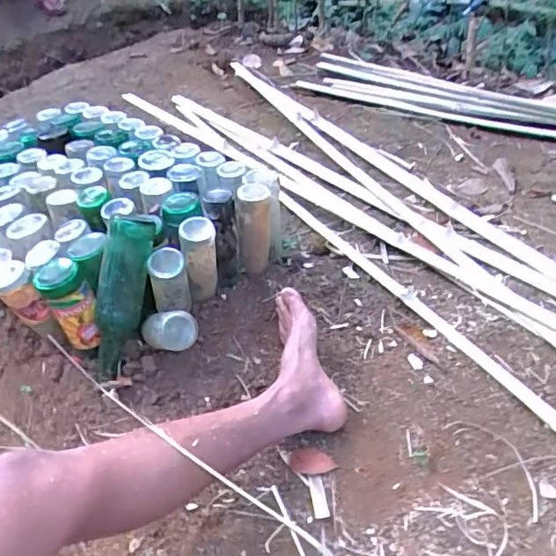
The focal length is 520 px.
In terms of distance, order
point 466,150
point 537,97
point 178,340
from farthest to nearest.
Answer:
point 537,97
point 466,150
point 178,340

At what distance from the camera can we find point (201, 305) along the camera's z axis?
37.41 inches

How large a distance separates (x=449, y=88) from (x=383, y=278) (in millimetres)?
879

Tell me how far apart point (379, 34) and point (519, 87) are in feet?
2.141

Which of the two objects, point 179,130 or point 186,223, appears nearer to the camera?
point 186,223

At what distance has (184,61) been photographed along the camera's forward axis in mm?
2067

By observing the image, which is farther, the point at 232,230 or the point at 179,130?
the point at 179,130

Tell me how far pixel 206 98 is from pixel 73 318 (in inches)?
45.19

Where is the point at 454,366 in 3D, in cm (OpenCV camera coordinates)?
(29.6, 14.8, 87.4)

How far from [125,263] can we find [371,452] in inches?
18.77

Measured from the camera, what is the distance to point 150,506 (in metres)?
0.592

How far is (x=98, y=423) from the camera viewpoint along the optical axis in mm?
829

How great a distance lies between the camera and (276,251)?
1078mm

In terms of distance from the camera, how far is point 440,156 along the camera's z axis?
53.83 inches

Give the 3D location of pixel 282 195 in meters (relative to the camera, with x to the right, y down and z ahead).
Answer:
(0.011, -0.187, 1.183)

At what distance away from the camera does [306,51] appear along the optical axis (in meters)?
1.934

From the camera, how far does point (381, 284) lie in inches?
40.48

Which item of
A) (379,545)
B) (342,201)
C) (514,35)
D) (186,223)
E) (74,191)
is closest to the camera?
(379,545)

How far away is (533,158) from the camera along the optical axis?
4.377 feet

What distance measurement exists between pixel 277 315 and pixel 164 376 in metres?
0.223

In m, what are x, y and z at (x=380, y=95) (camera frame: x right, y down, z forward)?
(0.309, -0.551, 1.570)

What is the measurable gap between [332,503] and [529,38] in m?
2.278
